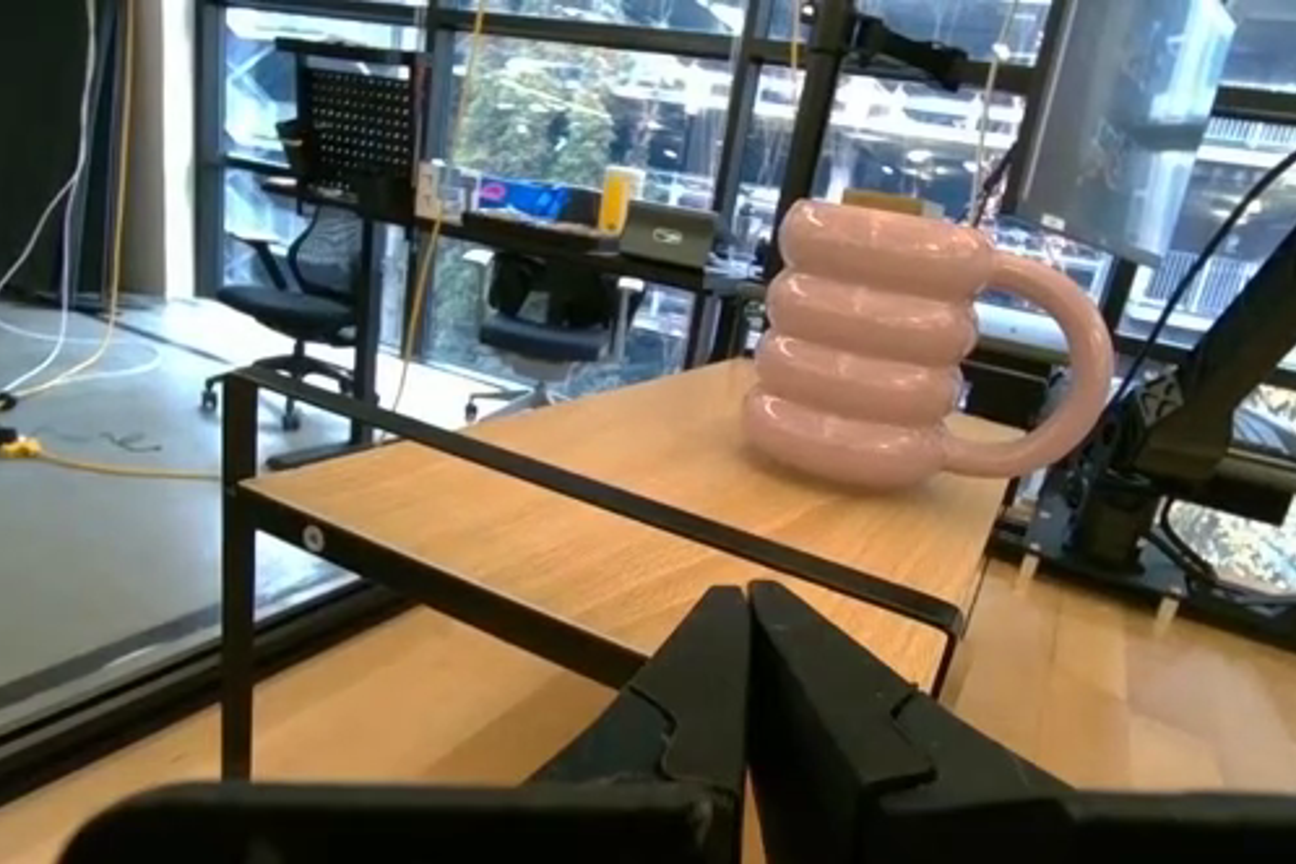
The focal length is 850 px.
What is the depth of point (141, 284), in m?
3.36
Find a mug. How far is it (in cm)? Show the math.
Pixel: (922, 352)
Edge pixels: (769, 321), (1106, 389)
Span in the image = √((1106 − 769)² + (389 − 321)²) = 344 px
Real span ≈ 12.5 cm
Distance = focal length × real span ÷ span in the image = 850 × 12.5 ÷ 344 = 30.9 cm
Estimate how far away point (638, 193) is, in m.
1.87
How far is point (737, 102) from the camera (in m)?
2.95
